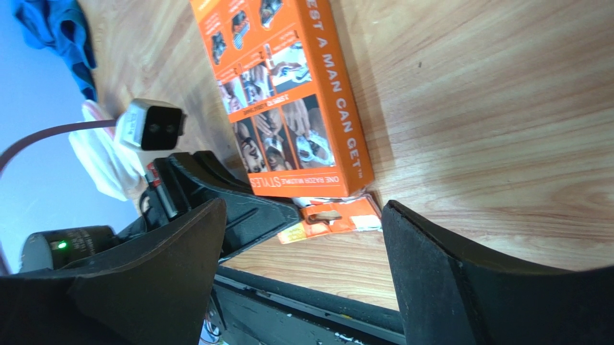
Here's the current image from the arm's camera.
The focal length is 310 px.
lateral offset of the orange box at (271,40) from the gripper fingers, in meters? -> Approximately 0.017 metres to the left.
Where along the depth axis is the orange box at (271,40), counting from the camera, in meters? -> About 0.173 metres.
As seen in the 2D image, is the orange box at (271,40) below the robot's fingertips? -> No.
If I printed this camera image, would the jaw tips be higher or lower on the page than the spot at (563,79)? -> In the camera image, the jaw tips appear lower than the spot at (563,79).
